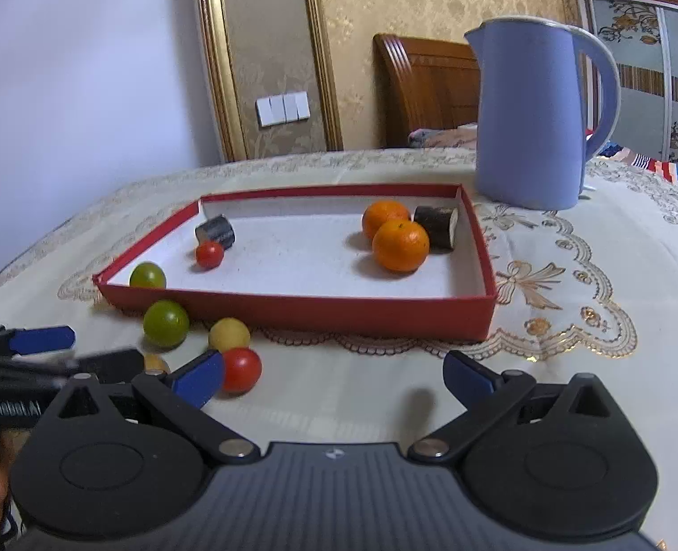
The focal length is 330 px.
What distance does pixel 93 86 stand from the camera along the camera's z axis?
675 mm

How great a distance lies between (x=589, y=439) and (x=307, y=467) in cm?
5.8

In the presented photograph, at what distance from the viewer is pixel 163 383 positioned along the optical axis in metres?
0.087

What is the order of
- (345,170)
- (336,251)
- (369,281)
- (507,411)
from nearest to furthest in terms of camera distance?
(507,411), (369,281), (336,251), (345,170)

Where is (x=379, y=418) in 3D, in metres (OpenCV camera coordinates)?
(0.020, 0.070, 0.152)

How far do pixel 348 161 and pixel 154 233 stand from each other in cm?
37.2

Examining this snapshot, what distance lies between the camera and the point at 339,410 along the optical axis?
15.9cm

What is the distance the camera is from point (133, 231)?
0.428 meters

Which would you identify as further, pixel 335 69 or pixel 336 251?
pixel 335 69

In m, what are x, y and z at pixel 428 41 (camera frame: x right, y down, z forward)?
(0.373, -0.960, 1.083)

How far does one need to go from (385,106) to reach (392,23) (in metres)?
0.372

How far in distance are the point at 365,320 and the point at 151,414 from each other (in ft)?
0.442

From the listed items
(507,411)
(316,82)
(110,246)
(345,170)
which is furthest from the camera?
(316,82)

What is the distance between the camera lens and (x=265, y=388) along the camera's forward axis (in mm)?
175

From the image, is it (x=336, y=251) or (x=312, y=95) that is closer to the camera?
(x=336, y=251)

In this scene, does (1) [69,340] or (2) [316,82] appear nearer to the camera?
(1) [69,340]

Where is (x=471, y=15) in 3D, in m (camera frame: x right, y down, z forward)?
(0.665, -1.282, 1.169)

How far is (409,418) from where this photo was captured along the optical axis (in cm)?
14.9

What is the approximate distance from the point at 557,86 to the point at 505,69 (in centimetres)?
6.3

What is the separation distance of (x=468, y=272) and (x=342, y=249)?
0.111 metres

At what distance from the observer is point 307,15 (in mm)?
842

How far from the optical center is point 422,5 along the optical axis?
41.15 inches

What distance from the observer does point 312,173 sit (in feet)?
1.734
